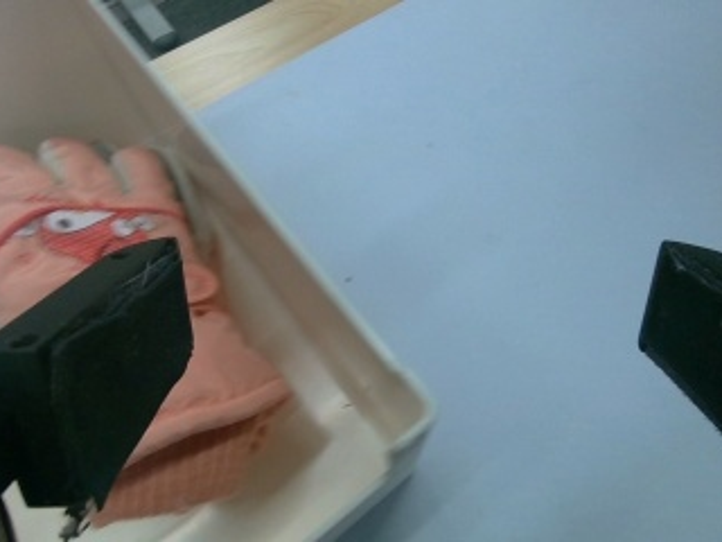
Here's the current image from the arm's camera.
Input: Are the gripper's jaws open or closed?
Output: Open
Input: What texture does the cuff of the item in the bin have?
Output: Ribbed, knitted texture
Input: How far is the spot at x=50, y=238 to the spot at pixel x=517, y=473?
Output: 234 mm
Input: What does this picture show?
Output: Two black gripper jaws are above a pale blue surface and a cream-coloured bin that holds peach-coloured fabric gloves.
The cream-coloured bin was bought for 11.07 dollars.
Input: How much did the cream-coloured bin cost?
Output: 11.07 dollars
